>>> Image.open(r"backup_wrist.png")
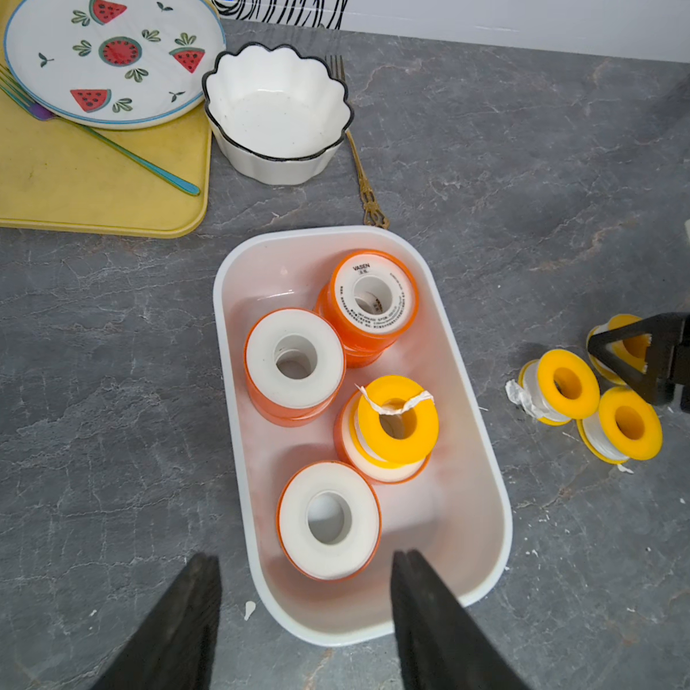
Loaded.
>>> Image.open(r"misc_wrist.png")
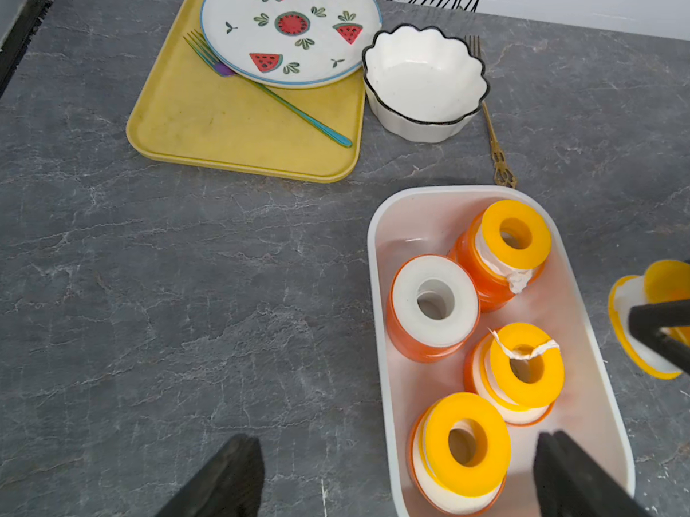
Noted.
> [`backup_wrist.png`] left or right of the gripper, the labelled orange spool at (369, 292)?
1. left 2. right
2. right
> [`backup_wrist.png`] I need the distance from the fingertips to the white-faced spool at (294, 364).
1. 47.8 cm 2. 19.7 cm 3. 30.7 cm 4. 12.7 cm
2. 19.7 cm
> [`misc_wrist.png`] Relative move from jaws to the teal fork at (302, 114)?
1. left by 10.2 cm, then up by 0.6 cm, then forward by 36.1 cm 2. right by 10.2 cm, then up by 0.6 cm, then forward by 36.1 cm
1. left by 10.2 cm, then up by 0.6 cm, then forward by 36.1 cm
